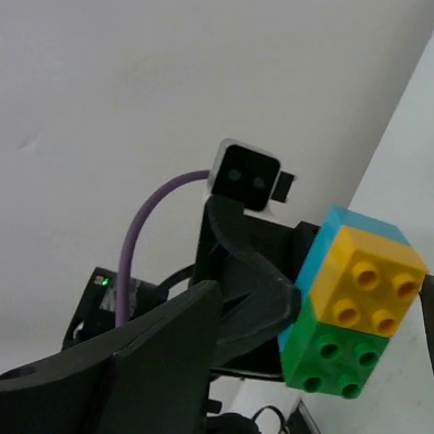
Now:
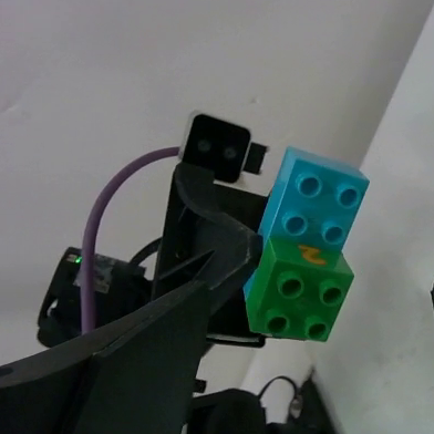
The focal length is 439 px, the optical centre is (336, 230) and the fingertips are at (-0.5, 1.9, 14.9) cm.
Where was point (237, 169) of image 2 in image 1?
[265, 198]
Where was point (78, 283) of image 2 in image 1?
[104, 306]
